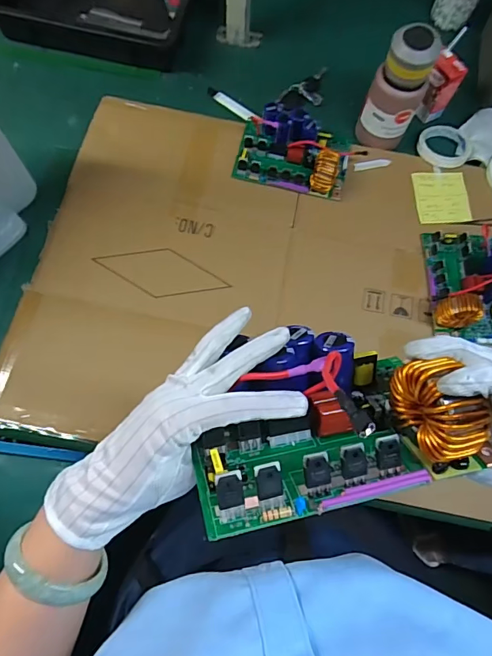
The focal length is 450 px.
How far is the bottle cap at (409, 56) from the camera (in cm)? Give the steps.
Endpoints: (422, 22), (401, 89)
Physical size ≈ 10.7 cm
Apparent size = √((422 - 401)² + (89 - 22)²) = 70 px
Distance = focal length × physical size / apparent size = 450 × 10.7 / 70 = 68.8 cm
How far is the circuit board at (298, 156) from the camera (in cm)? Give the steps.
Endpoints: (241, 138), (347, 162)
Physical size ≈ 19.1 cm
Apparent size = √((347 - 241)² + (162 - 138)²) = 109 px
Distance = focal length × physical size / apparent size = 450 × 19.1 / 109 = 78.9 cm
